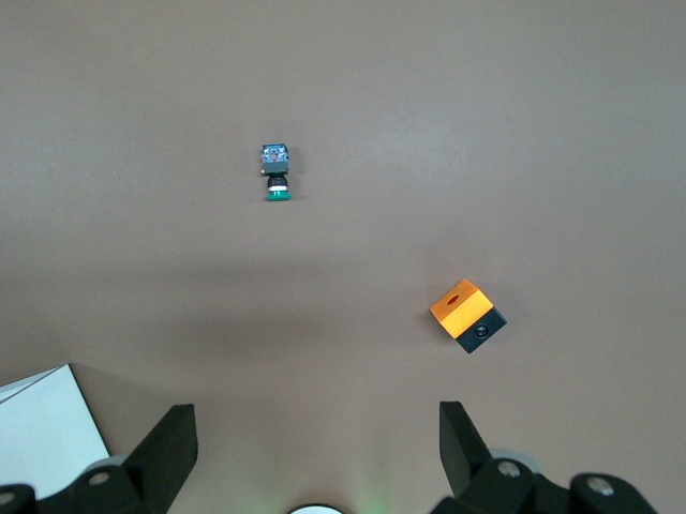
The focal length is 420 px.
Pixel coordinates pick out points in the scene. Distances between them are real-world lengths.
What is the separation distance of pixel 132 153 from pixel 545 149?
24.25 inches

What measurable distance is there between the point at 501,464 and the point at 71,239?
2.335ft

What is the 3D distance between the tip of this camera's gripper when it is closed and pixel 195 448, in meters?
0.052

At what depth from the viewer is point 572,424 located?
2.243ft

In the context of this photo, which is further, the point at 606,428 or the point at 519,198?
the point at 606,428

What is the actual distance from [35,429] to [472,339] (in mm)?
616

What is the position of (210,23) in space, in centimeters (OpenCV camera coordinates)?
(-19.3, -33.7, 58.7)

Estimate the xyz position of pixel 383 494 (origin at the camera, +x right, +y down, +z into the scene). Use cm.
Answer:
(6.5, 40.5, 70.8)

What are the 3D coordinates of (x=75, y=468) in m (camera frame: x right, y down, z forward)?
(-0.400, 0.311, 0.609)

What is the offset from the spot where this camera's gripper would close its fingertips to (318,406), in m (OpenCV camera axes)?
(-0.033, 0.184, 0.517)

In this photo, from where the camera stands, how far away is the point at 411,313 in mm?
655

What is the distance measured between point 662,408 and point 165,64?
95.0cm

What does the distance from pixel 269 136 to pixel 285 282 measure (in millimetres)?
221

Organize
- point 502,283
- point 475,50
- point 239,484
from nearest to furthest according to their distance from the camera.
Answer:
point 475,50 → point 502,283 → point 239,484

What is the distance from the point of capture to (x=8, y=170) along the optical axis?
2.040 feet

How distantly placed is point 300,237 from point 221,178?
0.148 m

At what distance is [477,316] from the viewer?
576 millimetres

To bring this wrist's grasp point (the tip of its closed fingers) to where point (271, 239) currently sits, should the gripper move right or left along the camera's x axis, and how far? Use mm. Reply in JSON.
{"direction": "left", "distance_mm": 102}

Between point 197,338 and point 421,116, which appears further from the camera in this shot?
point 197,338

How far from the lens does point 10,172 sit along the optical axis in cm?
62.2

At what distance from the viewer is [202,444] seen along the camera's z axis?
2.273ft

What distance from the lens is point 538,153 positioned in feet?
2.014

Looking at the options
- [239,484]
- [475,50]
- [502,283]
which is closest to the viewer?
[475,50]

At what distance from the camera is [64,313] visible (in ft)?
2.155

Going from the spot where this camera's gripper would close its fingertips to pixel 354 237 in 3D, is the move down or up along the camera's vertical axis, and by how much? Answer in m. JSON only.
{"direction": "up", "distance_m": 0.093}

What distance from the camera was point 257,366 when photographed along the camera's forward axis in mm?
671

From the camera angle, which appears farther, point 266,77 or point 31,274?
point 31,274
